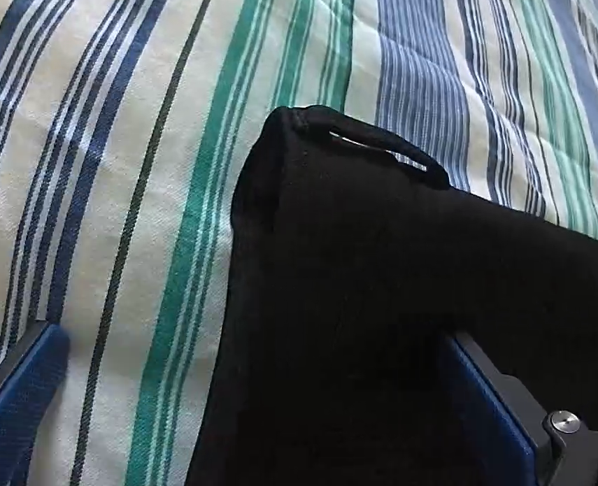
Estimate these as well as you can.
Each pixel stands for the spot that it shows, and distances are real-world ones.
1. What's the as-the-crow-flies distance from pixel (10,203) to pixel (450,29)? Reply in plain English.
9 inches or so.
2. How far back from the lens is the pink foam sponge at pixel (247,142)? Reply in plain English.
I don't see a pink foam sponge.
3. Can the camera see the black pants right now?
yes
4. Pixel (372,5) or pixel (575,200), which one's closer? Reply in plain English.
Pixel (372,5) is nearer the lens.
